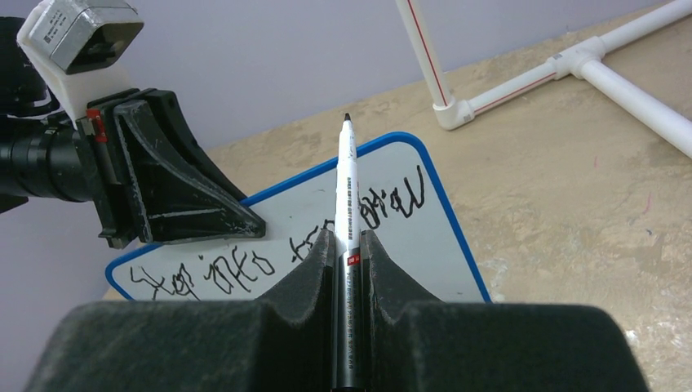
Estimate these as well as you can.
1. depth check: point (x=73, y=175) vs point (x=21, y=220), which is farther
Point (x=21, y=220)
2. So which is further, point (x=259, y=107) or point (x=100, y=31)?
Point (x=259, y=107)
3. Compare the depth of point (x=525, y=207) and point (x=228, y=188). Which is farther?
Point (x=525, y=207)
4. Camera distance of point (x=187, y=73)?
79.3 cm
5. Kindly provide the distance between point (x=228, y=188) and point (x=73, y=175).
9.8 cm
